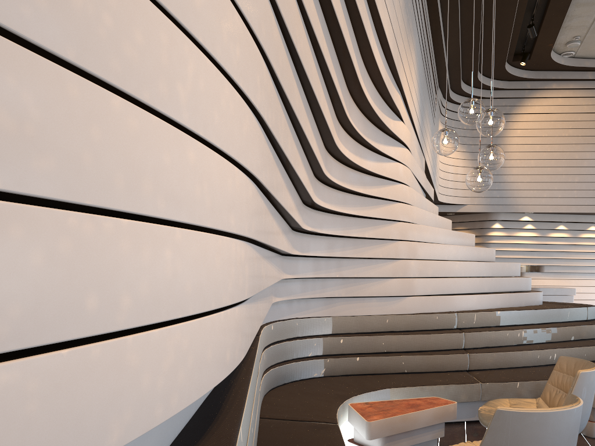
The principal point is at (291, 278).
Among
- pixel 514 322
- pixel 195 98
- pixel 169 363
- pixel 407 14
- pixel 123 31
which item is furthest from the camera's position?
pixel 514 322

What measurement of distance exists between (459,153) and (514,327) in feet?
25.6

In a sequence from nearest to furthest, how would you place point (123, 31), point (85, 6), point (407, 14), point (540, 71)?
point (85, 6), point (123, 31), point (407, 14), point (540, 71)

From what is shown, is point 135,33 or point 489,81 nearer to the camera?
point 135,33

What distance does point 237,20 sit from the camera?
1.23 metres

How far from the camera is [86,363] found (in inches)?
27.5

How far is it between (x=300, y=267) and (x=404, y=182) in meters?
1.50

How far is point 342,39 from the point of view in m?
2.63

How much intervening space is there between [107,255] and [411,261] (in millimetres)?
4521

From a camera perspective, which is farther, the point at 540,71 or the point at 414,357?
the point at 540,71

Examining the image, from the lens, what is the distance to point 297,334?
4415 mm

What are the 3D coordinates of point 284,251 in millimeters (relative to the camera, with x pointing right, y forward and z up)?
(-40, 2861, 152)

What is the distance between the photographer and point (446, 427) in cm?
440

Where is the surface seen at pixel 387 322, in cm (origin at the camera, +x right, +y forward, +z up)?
(91, 488, -42)

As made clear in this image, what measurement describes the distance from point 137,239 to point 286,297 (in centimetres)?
334

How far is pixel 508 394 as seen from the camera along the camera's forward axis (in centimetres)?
451

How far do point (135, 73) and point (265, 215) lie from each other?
3.55ft

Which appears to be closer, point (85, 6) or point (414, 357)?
point (85, 6)

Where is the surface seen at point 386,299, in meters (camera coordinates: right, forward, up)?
(0.91, 4.90, -0.21)

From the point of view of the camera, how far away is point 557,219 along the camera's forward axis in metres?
12.6

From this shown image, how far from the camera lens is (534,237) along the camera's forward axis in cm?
1292

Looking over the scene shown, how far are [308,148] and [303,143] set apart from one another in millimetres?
133

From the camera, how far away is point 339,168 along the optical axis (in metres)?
3.89
